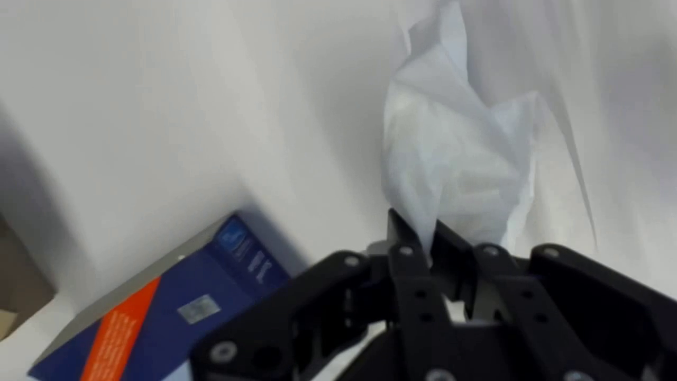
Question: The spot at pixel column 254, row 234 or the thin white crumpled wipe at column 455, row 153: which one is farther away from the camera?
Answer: Farther: the spot at pixel column 254, row 234

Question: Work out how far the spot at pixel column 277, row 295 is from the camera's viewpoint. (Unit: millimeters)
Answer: It's about 104 mm away.

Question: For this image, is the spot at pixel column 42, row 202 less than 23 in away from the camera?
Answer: yes

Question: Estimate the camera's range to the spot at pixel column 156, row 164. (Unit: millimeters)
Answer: Looks like 243 mm.

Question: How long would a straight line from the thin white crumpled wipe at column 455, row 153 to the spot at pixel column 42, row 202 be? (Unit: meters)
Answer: approx 0.270 m

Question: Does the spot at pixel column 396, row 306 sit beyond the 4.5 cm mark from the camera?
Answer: yes

